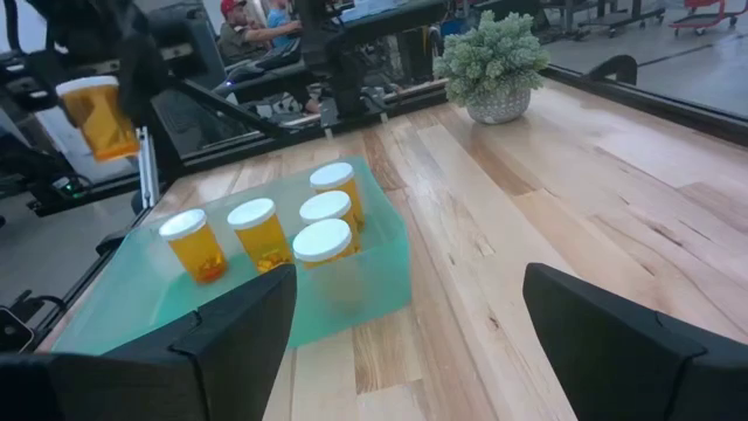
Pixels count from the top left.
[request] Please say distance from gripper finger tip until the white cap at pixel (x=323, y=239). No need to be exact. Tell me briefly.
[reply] That's about 17 centimeters.
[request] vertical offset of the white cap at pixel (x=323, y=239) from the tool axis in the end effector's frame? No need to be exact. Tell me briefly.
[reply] Go 6 centimeters down.
